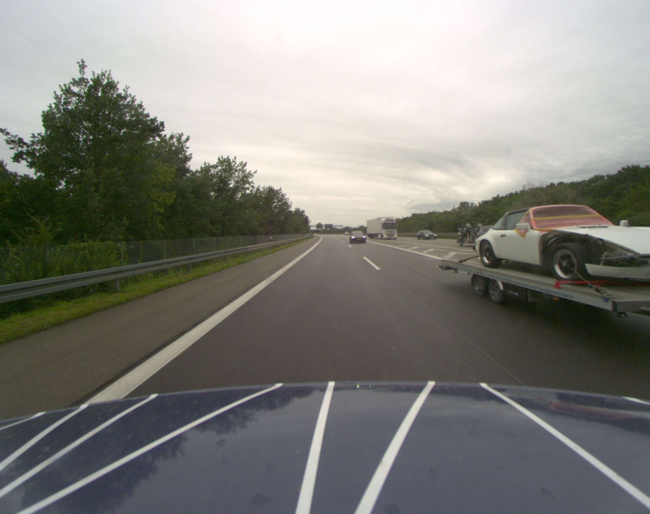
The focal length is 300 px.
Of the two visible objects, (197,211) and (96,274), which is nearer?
(96,274)

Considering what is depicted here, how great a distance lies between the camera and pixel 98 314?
6754mm

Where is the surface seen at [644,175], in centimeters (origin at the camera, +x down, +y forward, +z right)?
(-86, 298, 338)

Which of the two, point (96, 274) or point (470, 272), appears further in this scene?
point (96, 274)

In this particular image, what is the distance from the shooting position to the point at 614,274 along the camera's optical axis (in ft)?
10.9

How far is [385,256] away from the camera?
18.3 meters

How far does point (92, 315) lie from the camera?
21.8 ft

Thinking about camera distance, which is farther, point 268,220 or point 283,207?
point 283,207

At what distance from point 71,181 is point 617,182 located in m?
17.9

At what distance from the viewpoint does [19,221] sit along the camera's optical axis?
1199 centimetres

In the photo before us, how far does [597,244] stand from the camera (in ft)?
11.5

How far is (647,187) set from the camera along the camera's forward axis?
2923 mm

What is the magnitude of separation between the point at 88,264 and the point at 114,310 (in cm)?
338

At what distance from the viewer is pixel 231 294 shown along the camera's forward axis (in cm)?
867

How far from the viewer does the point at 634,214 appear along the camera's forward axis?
304 cm

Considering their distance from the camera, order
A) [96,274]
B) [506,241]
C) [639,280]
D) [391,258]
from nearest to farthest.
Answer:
[639,280], [506,241], [96,274], [391,258]

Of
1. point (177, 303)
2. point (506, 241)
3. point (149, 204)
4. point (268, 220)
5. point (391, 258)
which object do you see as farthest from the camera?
point (268, 220)

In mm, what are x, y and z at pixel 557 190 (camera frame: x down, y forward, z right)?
(-6935, 29880, 24276)

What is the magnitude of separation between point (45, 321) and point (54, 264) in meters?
3.09

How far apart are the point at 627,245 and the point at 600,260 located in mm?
454

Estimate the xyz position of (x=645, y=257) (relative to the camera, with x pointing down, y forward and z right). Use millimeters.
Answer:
(-4, 2945, 3276)

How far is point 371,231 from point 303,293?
56346mm

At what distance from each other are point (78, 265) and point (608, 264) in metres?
12.0
